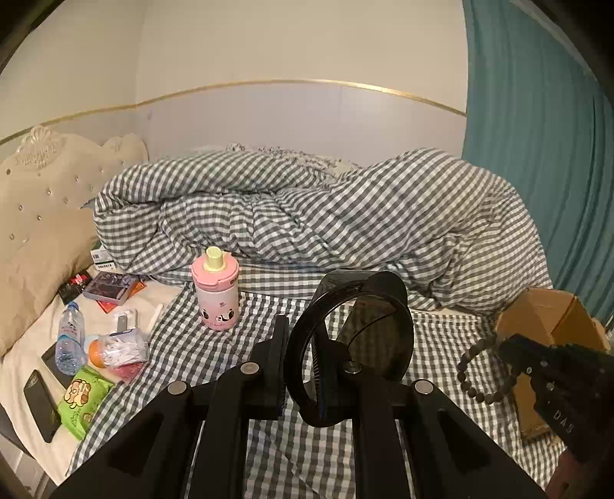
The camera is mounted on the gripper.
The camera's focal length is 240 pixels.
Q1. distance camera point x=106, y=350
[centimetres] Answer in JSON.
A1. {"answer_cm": 28.9}

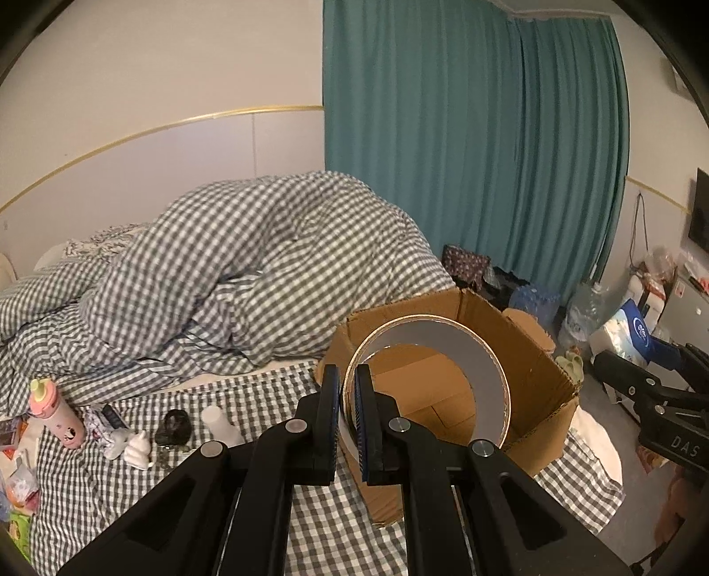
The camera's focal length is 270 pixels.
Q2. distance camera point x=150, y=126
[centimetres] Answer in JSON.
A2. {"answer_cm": 77.8}

